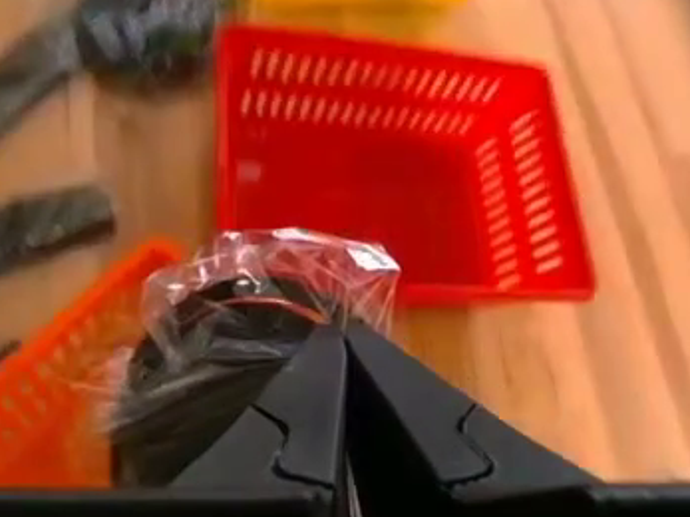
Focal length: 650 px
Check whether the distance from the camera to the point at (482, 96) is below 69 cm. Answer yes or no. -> Yes
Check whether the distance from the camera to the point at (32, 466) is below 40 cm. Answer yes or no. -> Yes
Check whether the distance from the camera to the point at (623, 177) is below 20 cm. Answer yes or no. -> No
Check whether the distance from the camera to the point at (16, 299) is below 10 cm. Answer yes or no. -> No
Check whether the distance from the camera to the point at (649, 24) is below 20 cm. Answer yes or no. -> No
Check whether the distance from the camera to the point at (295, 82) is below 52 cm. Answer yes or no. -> Yes
